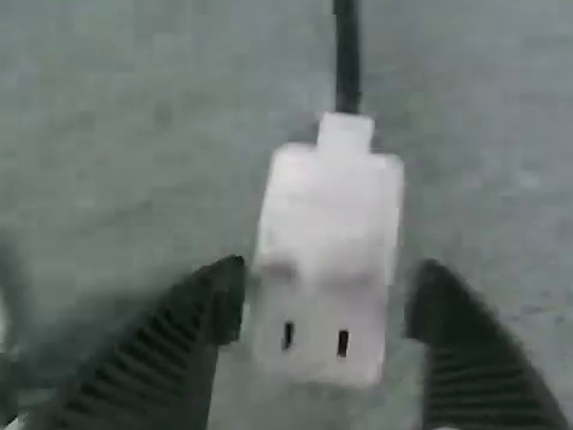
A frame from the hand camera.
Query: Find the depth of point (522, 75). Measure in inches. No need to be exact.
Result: Approx. 14 inches
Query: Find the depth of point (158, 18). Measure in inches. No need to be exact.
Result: Approx. 11 inches
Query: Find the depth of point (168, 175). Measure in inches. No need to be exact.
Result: Approx. 11 inches
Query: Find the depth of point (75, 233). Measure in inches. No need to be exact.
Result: Approx. 10 inches
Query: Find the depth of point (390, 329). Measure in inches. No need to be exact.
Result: Approx. 11 inches
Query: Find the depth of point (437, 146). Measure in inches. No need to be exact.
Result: Approx. 12 inches
